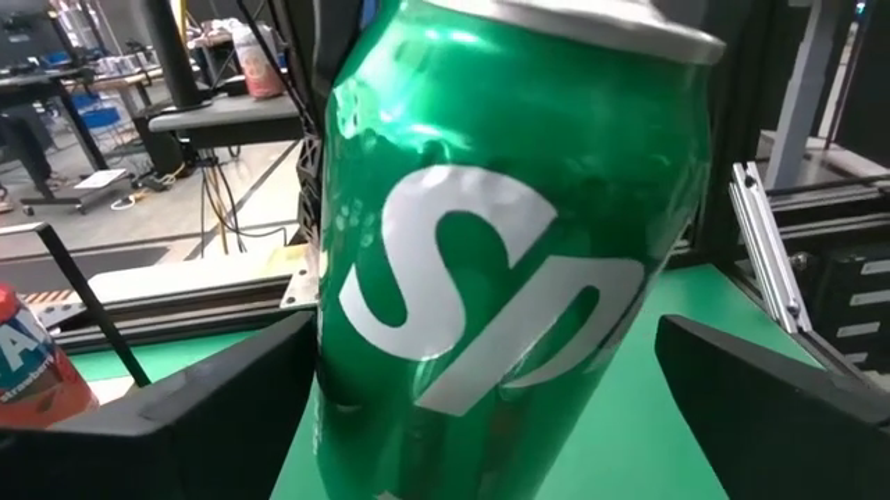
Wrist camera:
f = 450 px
Am I, at my fingertips, closer than 1 in to the green can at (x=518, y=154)? Answer: No.
